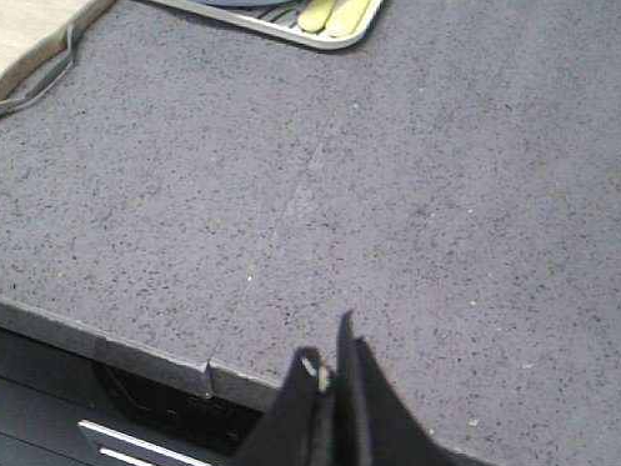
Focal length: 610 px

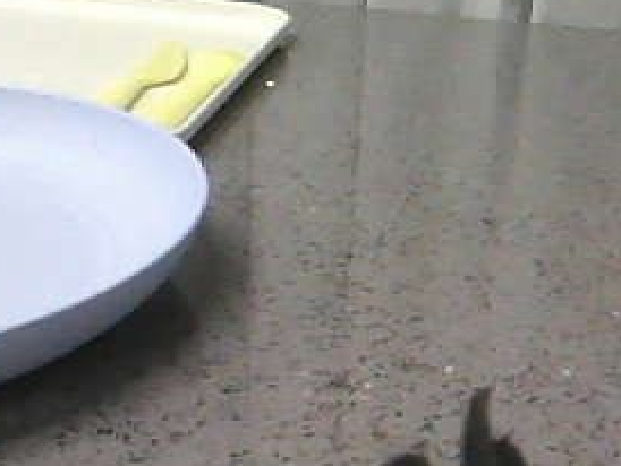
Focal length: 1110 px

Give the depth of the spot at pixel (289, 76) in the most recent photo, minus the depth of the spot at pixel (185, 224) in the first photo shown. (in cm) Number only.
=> 21.0
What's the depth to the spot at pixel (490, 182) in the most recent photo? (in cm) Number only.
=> 46.3
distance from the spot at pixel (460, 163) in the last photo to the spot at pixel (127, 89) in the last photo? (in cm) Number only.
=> 16.2
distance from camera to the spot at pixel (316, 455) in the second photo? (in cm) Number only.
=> 28.2
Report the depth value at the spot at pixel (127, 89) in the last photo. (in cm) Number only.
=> 53.2
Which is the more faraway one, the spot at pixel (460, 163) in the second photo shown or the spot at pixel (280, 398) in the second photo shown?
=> spot at pixel (460, 163) in the second photo shown
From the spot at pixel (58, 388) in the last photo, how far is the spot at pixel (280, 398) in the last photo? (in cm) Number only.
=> 5.9
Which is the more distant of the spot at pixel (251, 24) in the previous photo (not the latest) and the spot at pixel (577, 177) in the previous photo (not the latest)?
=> spot at pixel (251, 24) in the previous photo (not the latest)
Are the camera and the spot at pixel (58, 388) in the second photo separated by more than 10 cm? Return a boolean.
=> True
